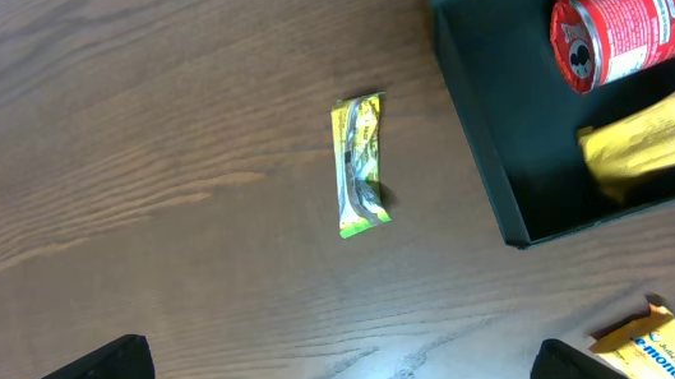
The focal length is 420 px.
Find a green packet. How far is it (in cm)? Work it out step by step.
Position in the image: (356, 114)
Edges: (355, 99), (365, 228)
Span in pixels = sqrt((365 - 355)**2 + (228 - 99)**2) = 129 px
Physical span ~ 11.2 cm
Distance from the camera = focal length * physical span / span in pixels = 420 * 11.2 / 129 = 36.5 cm
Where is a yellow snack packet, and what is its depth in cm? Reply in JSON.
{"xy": [646, 350], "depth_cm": 29.5}
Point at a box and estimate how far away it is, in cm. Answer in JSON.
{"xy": [523, 114], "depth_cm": 34.5}
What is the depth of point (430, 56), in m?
0.37
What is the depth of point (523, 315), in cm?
34.0
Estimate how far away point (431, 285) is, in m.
0.36
